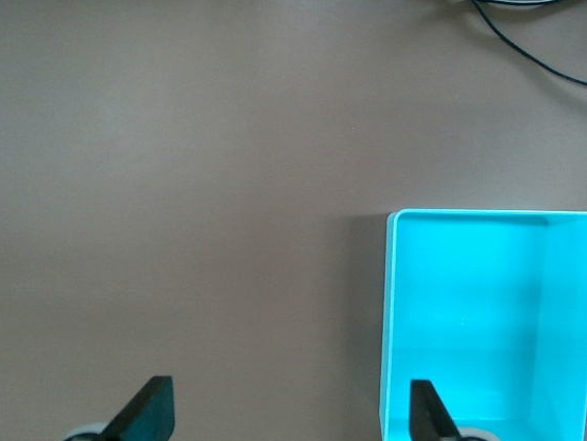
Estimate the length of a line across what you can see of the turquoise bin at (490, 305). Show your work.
Real span ≈ 31.2 cm
Edges: (489, 431), (497, 211)
Apparent span = √((497 − 489)² + (431 − 211)²) = 220 px
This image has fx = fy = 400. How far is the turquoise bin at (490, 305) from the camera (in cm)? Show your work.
Distance = focal length × real span ÷ apparent span = 400 × 31.2 ÷ 220 = 56.7 cm
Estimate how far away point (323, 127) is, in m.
0.530
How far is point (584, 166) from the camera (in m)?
0.538
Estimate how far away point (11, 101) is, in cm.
52.4
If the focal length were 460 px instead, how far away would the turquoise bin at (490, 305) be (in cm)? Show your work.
Distance = focal length × real span ÷ apparent span = 460 × 31.2 ÷ 220 = 65.2 cm
